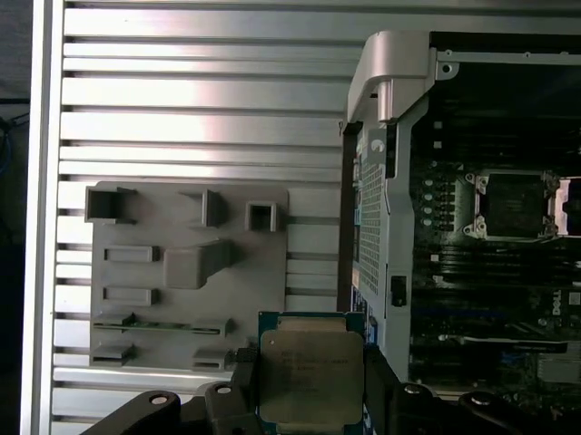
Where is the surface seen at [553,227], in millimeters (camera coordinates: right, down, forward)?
(272, 7, 366)

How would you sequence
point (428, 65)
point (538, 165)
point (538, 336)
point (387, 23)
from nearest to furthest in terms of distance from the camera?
point (428, 65), point (538, 336), point (538, 165), point (387, 23)

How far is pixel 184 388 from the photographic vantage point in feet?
1.330

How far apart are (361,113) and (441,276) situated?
0.607ft

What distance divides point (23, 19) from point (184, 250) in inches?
61.61

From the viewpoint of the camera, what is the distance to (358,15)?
0.401 metres

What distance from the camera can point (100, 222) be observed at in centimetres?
36.6

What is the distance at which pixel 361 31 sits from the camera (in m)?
0.400

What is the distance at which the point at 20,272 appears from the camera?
1211 mm

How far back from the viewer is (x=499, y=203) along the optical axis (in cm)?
37.2

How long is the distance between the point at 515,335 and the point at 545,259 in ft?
0.356

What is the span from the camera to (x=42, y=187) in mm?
416

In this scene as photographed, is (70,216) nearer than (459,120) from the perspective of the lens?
No

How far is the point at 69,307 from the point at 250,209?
24.7 centimetres

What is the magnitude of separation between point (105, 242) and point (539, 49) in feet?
1.400

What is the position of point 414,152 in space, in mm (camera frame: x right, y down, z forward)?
(131, -72, 376)

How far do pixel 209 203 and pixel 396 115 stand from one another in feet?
0.683

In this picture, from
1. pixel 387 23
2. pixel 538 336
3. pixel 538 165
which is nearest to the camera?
pixel 538 336

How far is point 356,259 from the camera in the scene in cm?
36.3

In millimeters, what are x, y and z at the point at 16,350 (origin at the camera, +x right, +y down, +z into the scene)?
(-924, 439, 1210)

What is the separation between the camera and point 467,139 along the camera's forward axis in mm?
372

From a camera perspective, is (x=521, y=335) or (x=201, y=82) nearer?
(x=521, y=335)

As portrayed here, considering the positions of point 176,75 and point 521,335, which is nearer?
point 521,335
